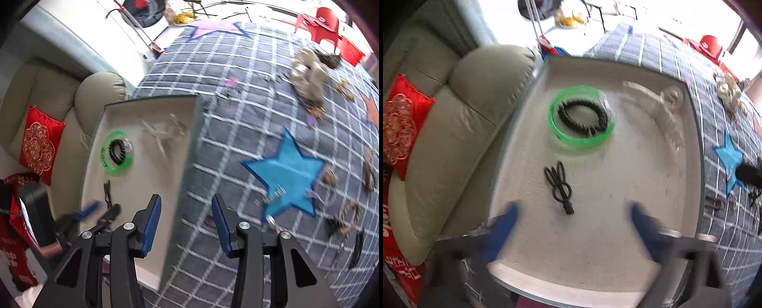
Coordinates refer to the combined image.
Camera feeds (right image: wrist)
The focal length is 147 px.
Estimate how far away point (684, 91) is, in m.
0.151
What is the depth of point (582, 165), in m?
0.155
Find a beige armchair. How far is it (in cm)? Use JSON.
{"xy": [461, 123], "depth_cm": 29.5}
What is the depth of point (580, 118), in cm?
16.9
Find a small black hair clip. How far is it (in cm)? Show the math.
Location: (559, 187)
Endpoints: (552, 166), (571, 214)
Apparent span = sqrt((571 - 552)**2 + (214 - 166)**2) = 52 px
Actual span ~ 5.4 cm
Depth = focal length * actual span / apparent span = 147 * 5.4 / 52 = 15.3 cm
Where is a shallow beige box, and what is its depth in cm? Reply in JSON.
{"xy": [691, 132], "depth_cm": 14.1}
